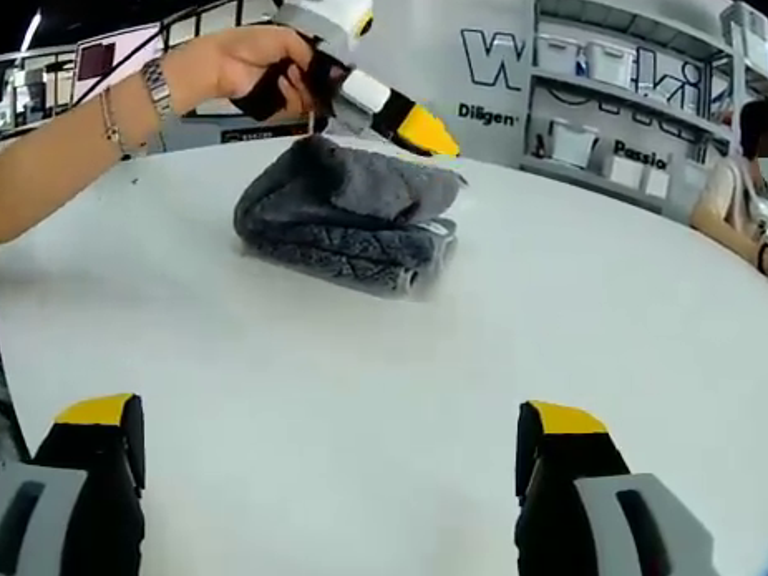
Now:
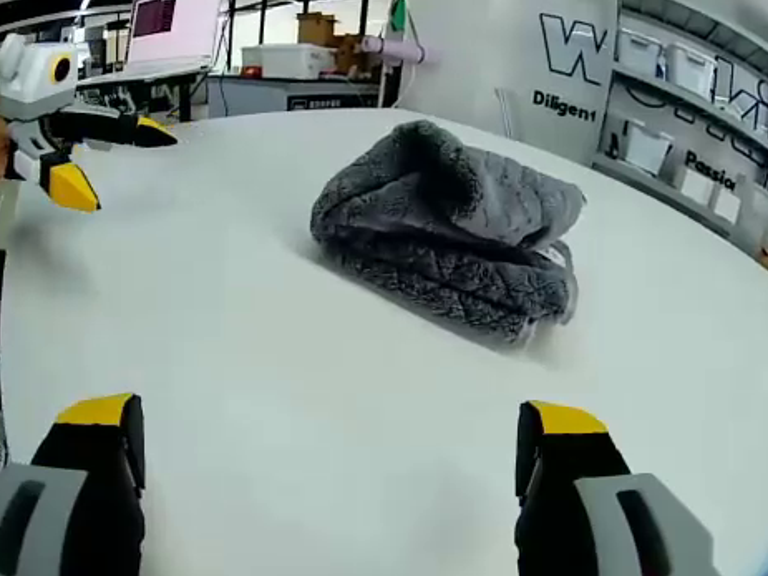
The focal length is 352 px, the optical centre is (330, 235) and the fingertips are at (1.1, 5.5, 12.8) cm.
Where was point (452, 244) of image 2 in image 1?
[340, 223]
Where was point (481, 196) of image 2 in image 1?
[350, 180]
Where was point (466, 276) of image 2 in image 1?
[350, 242]
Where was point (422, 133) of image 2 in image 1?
[311, 143]
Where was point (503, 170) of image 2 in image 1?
[369, 160]
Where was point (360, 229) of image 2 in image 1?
[270, 221]
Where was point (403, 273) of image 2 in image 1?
[304, 248]
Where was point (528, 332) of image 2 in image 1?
[405, 279]
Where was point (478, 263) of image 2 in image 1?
[359, 232]
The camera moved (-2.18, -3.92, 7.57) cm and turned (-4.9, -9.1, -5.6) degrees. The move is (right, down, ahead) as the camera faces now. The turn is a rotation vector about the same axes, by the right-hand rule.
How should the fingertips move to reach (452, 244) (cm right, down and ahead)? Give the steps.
Match in image 1: (340, 223)
Lens distortion: too large to triangulate
Depth ≈ 21.9 cm
Right of the camera ≈ 7.9 cm
Down from the camera ≈ 0.6 cm
Offset = (right, down, depth) - fingertips = (7.9, 0.6, 21.9) - (1.1, 5.5, 12.8) = (6.8, -4.9, 9.1) cm
Between the fingers? no
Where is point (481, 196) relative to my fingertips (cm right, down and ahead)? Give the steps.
Match in image 1: (350, 180)
Lens distortion: too large to triangulate
Depth ≈ 18.2 cm
Right of the camera ≈ 8.4 cm
Down from the camera ≈ -2.1 cm
Offset = (right, down, depth) - fingertips = (8.4, -2.1, 18.2) - (1.1, 5.5, 12.8) = (7.3, -7.6, 5.4) cm
Between the fingers? no
